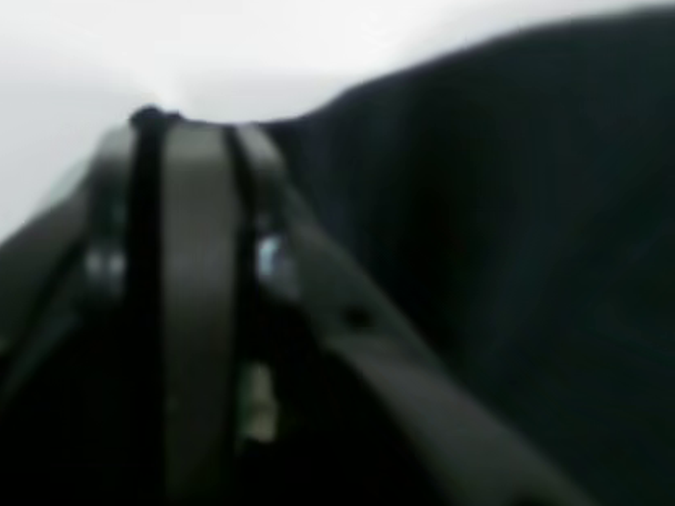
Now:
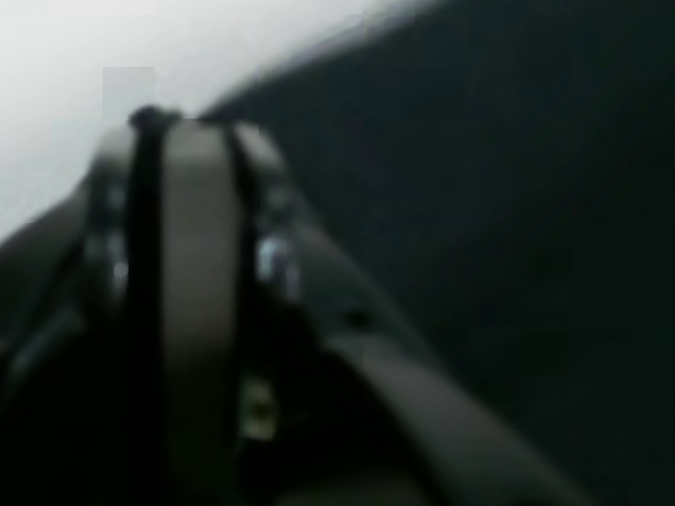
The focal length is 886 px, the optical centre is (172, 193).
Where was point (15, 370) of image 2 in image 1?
on the gripper
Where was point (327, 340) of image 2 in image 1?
on the gripper
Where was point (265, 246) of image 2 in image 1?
on the gripper
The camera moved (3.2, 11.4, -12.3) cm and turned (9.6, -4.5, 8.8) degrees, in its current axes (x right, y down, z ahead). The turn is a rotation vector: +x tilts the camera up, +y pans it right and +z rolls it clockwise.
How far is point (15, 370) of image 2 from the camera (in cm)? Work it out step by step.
Match in image 1: it moves with the camera, so can't triangulate
Estimated depth ≈ 8.2 cm
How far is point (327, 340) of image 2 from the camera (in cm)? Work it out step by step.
Match in image 1: it moves with the camera, so can't triangulate
Estimated depth ≈ 8.2 cm
